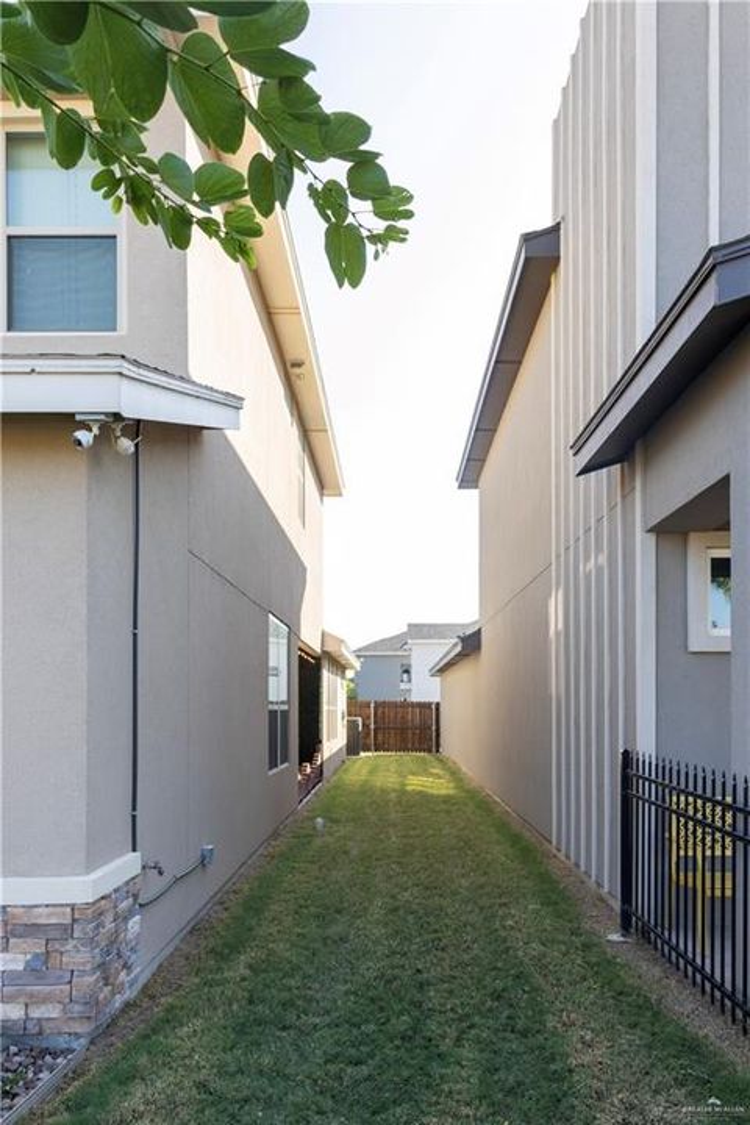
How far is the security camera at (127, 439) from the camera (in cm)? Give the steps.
Endpoints: (125, 421), (125, 457)
Real size ≈ 19.4 cm
Size in the image = 457 - 421 = 36 px
Focal length ≈ 920 px
Distance from the camera = focal length × real size / size in the image = 920 × 19.4 / 36 = 495.8 cm
